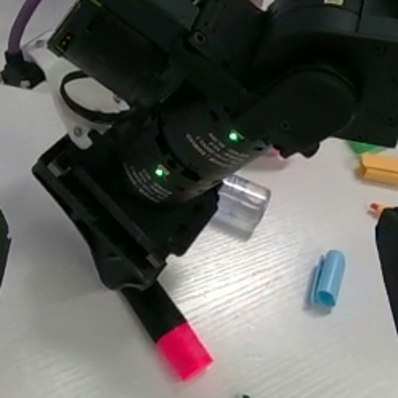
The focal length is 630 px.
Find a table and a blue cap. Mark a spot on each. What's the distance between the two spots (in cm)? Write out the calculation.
Table: pixel (82, 382), depth: about 40.6 cm
Blue cap: pixel (328, 279), depth: about 47.2 cm
Difference across the image: about 17.9 cm
Depth difference = 47.2 - 40.6 = 6.6 cm
Distance = sqrt(difference across the image^2 + depth difference^2) = sqrt(17.9^2 + 6.6^2) = 19.1 cm
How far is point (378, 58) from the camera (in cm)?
24.2
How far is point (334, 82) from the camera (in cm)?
24.7
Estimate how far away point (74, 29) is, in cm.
28.3
